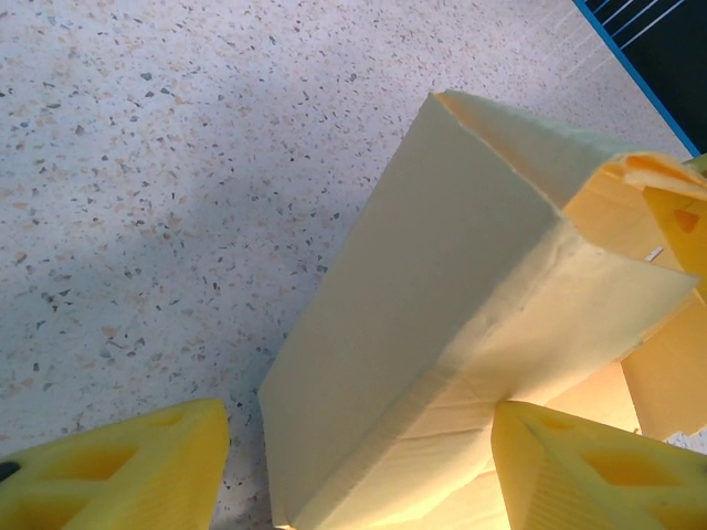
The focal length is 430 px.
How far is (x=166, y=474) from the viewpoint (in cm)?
6.6

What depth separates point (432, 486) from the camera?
11.3 centimetres

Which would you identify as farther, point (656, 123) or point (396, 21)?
point (656, 123)

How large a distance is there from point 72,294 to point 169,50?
0.114 m

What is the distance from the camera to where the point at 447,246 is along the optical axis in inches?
3.00

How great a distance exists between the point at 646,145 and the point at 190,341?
464 mm

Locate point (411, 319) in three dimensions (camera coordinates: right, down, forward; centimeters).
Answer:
(1.1, 1.0, 8.1)

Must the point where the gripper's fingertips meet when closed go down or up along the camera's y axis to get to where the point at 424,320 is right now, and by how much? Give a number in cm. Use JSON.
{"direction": "up", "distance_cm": 2.4}

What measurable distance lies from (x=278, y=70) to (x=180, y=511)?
19.6cm

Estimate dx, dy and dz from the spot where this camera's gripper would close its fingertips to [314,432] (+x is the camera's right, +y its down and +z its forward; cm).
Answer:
(-1.1, 0.6, 1.1)

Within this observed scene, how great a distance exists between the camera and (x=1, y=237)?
12.8 centimetres

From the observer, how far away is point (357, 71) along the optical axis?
0.792 feet

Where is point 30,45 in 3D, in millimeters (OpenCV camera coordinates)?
(-117, -79, 154)

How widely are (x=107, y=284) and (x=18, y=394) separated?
38 mm

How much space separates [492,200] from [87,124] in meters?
0.151

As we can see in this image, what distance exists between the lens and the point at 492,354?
0.244ft

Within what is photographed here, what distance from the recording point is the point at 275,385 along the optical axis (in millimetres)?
129

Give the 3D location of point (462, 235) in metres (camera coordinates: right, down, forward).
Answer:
(0.019, -0.005, 0.074)

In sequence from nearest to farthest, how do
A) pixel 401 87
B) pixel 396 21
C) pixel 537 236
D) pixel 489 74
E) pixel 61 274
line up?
pixel 537 236 < pixel 61 274 < pixel 401 87 < pixel 396 21 < pixel 489 74

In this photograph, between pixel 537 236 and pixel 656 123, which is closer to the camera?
pixel 537 236

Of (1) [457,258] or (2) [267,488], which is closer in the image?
(1) [457,258]

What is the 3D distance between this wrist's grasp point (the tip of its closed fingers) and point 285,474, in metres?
0.035

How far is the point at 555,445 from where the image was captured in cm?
6.8

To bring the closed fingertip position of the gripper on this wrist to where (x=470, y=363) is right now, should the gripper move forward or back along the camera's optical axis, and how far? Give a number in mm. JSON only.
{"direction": "back", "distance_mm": 19}

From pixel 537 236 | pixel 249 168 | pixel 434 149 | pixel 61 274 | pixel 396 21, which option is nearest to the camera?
pixel 537 236

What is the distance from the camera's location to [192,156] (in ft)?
0.557

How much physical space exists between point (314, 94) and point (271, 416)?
15.9 centimetres
